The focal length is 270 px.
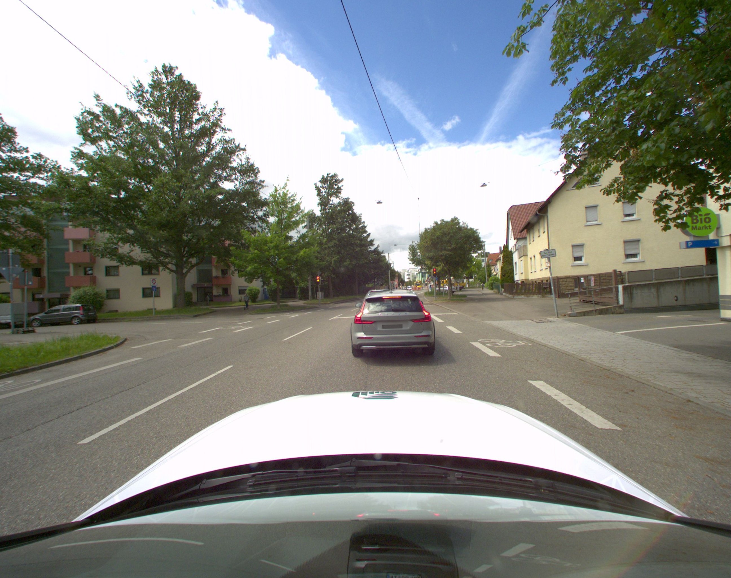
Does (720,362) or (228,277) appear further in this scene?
(228,277)

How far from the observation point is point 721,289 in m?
9.54

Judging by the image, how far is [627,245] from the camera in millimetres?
20696

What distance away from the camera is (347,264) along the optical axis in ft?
153

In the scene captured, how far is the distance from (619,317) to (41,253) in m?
42.7

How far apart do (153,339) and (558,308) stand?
18.7m

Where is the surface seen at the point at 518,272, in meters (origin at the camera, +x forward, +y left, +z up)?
(35.75, -19.37, 1.90)

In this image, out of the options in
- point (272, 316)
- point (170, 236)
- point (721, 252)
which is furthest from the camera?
point (170, 236)

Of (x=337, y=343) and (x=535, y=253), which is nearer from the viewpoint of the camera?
(x=337, y=343)

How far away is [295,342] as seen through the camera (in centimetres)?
853

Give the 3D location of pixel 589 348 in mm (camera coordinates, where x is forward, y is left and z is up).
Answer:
(6581, -5264, -1446)

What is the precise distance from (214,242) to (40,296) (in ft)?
75.5

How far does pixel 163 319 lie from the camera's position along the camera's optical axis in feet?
68.8

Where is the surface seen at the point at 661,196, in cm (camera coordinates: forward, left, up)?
(515, -548, 169)

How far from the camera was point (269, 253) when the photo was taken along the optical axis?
900 inches

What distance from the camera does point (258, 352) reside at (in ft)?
24.1

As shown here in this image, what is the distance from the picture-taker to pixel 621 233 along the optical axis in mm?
20696

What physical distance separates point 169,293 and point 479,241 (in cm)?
3562

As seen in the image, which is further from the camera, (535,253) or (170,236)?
(535,253)

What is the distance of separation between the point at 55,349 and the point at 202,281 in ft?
117

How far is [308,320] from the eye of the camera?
15.5 metres

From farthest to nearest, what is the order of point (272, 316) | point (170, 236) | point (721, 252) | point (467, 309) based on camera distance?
point (170, 236), point (272, 316), point (467, 309), point (721, 252)

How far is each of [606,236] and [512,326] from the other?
17.9 metres
